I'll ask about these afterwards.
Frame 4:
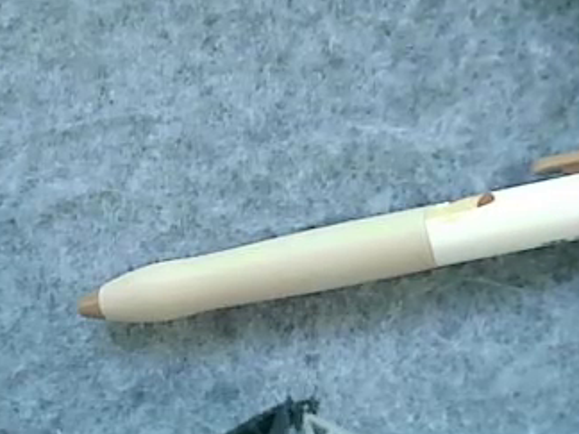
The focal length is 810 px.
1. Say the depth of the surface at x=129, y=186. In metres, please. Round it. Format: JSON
{"estimate_m": 0.16}
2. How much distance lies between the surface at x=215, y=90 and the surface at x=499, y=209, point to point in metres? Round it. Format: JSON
{"estimate_m": 0.06}
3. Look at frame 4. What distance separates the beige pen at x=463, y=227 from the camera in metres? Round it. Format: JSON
{"estimate_m": 0.13}
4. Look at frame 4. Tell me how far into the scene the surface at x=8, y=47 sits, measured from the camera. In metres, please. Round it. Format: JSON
{"estimate_m": 0.18}
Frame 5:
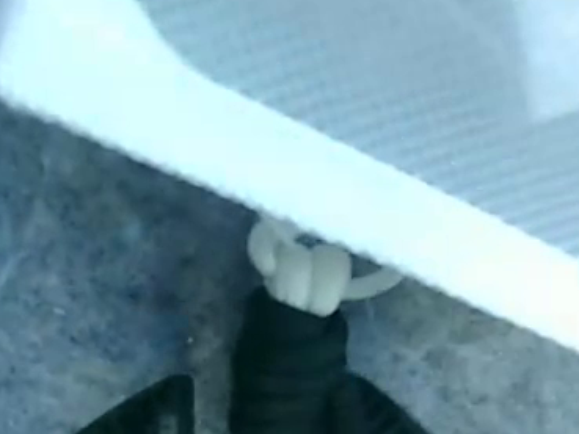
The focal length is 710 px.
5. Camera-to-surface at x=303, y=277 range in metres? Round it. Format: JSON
{"estimate_m": 0.11}
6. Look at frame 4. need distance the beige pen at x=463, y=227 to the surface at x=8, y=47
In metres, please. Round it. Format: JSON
{"estimate_m": 0.11}
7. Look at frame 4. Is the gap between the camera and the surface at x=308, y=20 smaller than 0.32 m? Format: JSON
{"estimate": true}
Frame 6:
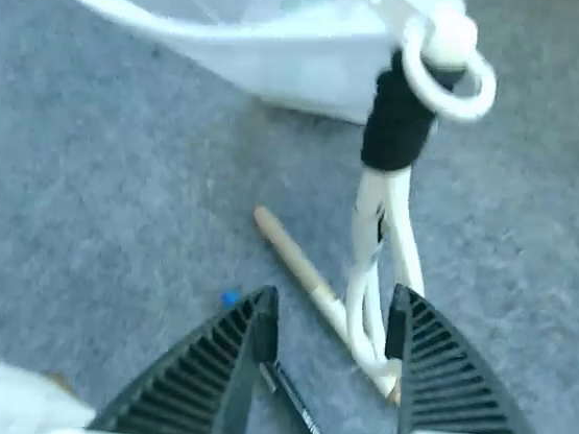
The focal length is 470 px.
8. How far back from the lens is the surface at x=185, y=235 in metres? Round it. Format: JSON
{"estimate_m": 0.28}
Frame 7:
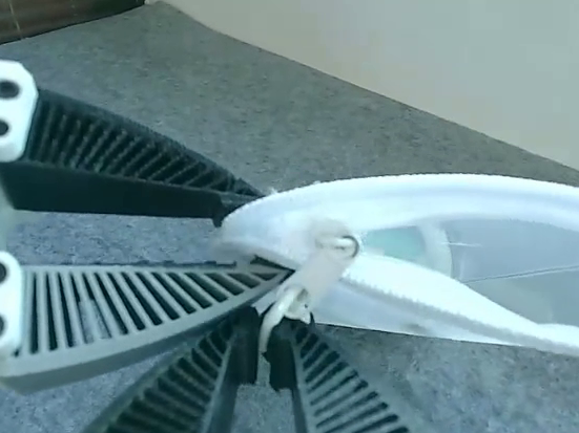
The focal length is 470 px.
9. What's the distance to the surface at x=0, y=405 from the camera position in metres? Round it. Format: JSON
{"estimate_m": 0.25}
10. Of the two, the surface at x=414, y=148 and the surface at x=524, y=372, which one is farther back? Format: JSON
{"estimate": "surface at x=414, y=148"}
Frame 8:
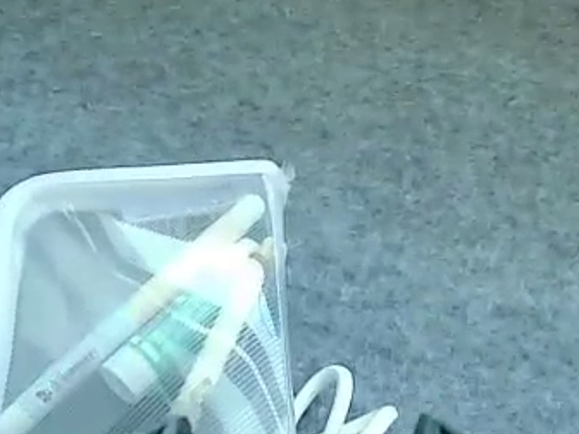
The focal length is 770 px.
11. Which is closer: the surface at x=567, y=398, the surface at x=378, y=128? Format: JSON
{"estimate": "surface at x=567, y=398"}
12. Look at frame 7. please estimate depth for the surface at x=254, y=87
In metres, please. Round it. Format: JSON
{"estimate_m": 0.56}
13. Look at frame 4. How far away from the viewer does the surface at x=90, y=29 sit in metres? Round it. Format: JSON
{"estimate_m": 0.17}
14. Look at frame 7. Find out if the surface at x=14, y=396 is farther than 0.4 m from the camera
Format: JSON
{"estimate": false}
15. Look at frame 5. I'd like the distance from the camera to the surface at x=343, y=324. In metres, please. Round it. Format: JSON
{"estimate_m": 0.11}
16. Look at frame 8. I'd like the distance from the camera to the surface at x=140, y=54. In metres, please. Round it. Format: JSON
{"estimate_m": 0.43}
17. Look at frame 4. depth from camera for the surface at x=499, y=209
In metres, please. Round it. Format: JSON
{"estimate_m": 0.13}
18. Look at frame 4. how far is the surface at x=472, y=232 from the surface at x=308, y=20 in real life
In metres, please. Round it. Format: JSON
{"estimate_m": 0.06}
